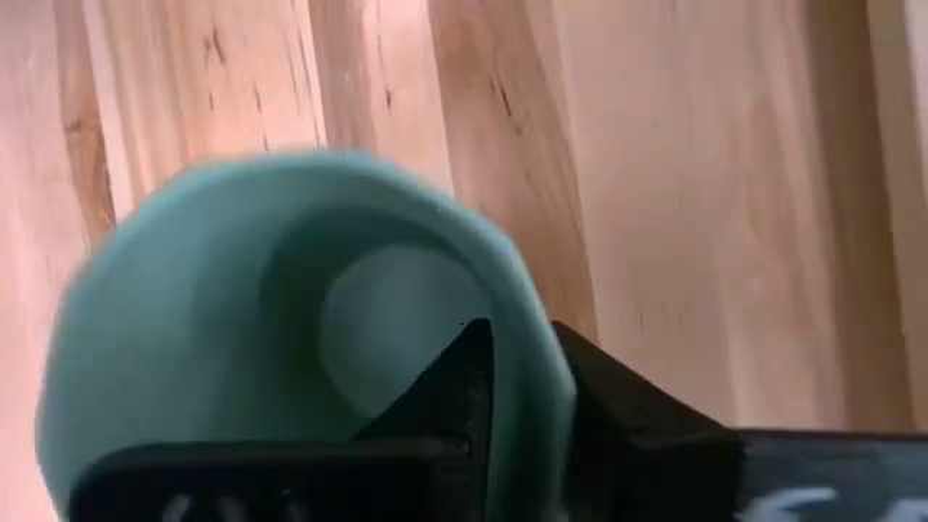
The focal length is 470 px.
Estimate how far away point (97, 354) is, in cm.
8.9
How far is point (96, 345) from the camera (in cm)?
8.8
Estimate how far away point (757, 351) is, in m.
0.16
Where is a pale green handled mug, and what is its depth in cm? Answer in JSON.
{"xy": [268, 302], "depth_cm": 13.8}
